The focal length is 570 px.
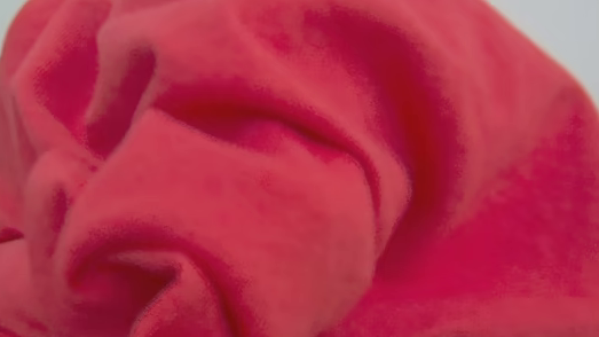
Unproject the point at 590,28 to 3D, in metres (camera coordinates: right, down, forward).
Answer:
(0.264, -0.125, 0.589)

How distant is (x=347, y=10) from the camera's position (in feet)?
0.275

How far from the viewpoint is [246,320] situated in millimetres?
68

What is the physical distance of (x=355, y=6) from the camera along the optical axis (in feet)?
0.276

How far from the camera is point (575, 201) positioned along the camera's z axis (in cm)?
10.1

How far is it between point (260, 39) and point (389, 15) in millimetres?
18

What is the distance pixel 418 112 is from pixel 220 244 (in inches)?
1.45

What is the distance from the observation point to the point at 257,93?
7.7cm

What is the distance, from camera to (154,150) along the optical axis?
74mm

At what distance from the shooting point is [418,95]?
8.7 centimetres

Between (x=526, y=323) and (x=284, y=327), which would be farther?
(x=526, y=323)

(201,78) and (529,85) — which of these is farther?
(529,85)

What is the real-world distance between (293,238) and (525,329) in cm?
4.7

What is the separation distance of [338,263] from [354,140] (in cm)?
1.7

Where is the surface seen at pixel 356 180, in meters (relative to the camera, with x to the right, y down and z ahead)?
(0.008, 0.002, 0.081)

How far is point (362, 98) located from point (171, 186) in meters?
0.032

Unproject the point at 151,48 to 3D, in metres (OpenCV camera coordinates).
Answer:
(-0.021, -0.017, 0.080)

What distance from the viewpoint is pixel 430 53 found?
86 millimetres

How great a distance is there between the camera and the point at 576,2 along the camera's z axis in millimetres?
584
